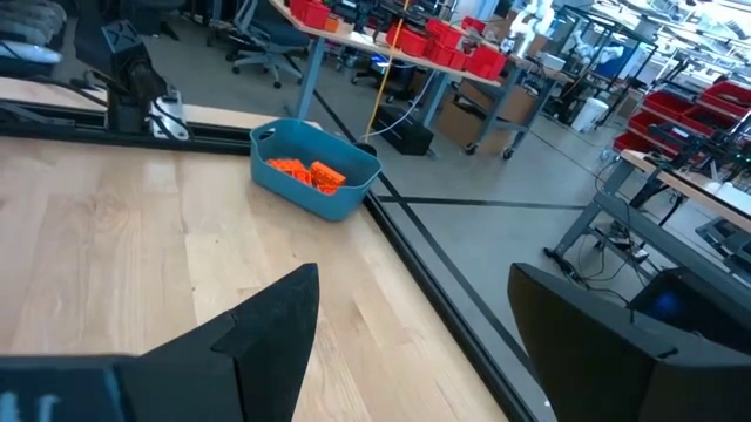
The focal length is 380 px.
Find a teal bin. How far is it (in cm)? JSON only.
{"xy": [283, 140], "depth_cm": 67.8}
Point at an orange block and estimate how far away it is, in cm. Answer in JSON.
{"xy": [326, 177], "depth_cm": 64.4}
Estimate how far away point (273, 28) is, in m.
3.268
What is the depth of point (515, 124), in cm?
373.2
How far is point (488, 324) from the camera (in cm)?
186.1
